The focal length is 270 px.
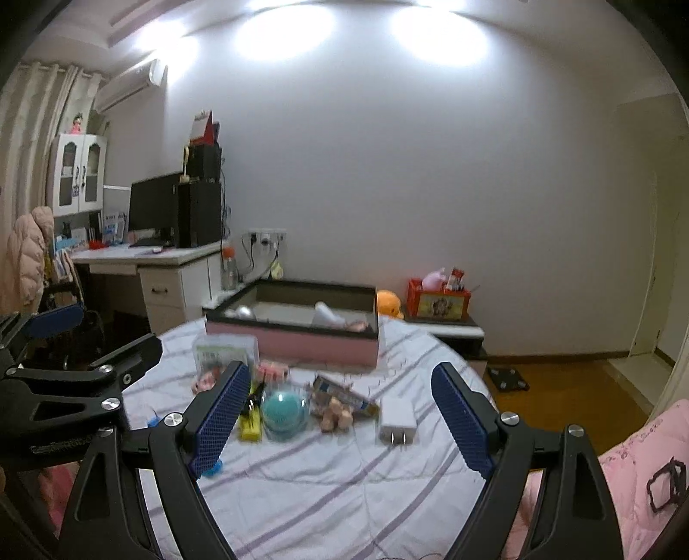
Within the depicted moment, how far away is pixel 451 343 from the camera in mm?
1195

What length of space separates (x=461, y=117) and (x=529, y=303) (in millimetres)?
1260

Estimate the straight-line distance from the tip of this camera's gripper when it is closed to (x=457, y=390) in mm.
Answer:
60

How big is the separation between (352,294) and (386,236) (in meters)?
0.943

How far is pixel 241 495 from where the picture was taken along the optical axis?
165 mm

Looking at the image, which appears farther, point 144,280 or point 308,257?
point 308,257

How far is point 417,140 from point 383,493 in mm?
1539

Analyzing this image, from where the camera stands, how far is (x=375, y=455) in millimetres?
222

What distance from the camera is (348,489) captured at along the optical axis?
0.184 m

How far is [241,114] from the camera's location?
50.19 inches

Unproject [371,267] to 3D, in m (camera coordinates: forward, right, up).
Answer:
(1.496, 0.183, 0.156)

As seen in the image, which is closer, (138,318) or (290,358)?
(290,358)

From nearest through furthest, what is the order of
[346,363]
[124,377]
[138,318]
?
[124,377], [346,363], [138,318]

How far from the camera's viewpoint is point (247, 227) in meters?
1.491

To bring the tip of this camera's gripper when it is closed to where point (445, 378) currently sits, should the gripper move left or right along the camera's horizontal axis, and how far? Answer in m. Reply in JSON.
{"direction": "right", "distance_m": 0.041}

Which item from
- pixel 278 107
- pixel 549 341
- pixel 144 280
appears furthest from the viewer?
pixel 549 341

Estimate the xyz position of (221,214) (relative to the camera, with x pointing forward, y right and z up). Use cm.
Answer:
(142.1, -69.9, 48.2)

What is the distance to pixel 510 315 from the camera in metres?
1.491

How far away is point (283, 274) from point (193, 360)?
123.1 cm

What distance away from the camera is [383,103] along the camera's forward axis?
47.19 inches

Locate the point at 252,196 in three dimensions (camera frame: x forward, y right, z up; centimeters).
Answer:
(143.1, -50.9, 58.1)

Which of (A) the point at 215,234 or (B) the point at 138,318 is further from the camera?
(B) the point at 138,318

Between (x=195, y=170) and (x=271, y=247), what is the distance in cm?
63.3

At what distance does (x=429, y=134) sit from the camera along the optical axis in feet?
4.034

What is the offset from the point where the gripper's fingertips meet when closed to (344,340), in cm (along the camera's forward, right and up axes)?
(24.1, 0.6, -2.7)

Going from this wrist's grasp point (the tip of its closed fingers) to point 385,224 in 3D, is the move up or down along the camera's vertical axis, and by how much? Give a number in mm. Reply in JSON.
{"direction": "up", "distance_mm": 426}

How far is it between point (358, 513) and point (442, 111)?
1695mm
